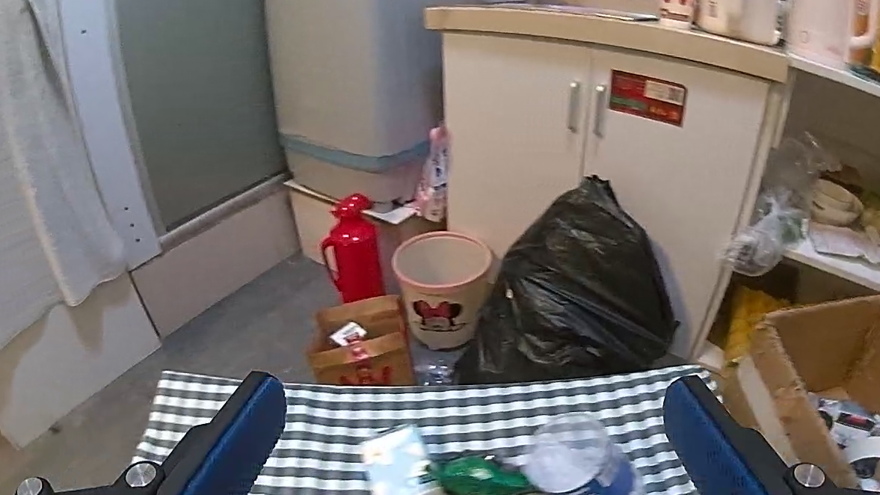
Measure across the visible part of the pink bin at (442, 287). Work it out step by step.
Physical size ≈ 29.5 cm
Opposite edges: (424, 345), (450, 231)
Size in the image = √((450 - 424)² + (345 - 231)²) = 117 px
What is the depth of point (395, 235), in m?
1.186
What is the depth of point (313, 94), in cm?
110.7
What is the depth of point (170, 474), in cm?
6.3
